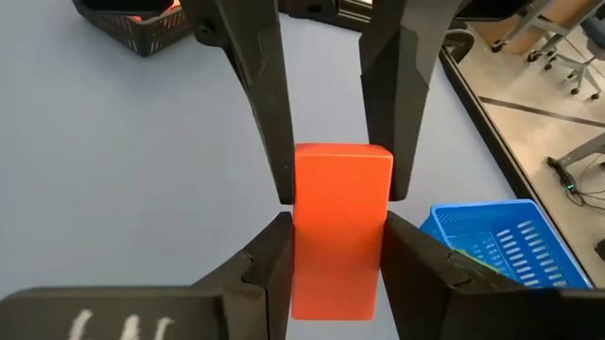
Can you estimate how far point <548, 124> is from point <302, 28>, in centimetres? Roughly 299 cm.
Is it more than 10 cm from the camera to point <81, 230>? yep
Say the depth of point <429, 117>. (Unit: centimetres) I'd estimate 44 cm.
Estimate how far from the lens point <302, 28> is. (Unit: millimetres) About 456 mm from the camera.
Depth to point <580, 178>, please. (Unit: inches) About 88 in from the camera.
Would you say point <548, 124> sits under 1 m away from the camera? nope
